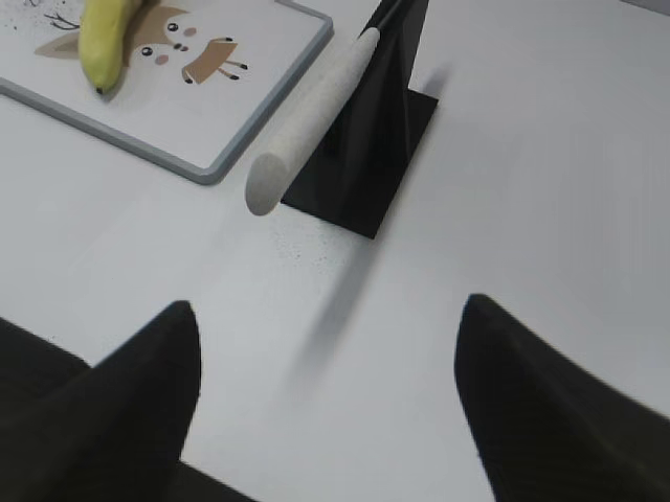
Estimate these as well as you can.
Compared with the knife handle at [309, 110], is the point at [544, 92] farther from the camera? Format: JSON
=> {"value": true}
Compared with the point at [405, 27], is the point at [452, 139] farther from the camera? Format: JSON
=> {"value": true}
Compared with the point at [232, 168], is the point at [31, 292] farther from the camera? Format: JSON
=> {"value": false}
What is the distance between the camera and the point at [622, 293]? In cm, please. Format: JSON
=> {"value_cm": 37.8}
